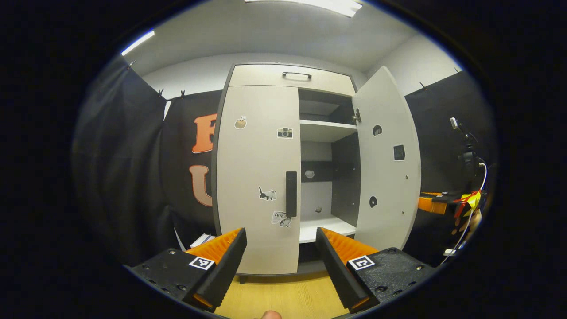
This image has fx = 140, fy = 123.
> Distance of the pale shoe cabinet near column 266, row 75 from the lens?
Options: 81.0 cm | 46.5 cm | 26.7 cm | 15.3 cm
46.5 cm
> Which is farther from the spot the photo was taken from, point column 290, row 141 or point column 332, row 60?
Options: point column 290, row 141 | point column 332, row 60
point column 332, row 60
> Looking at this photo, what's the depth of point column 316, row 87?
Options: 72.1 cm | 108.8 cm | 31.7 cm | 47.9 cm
47.9 cm
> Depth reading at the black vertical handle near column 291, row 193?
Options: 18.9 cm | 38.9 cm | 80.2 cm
38.9 cm
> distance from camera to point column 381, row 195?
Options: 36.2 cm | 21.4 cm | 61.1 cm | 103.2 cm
36.2 cm
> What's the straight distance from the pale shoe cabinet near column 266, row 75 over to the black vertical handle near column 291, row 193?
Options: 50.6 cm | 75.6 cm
50.6 cm
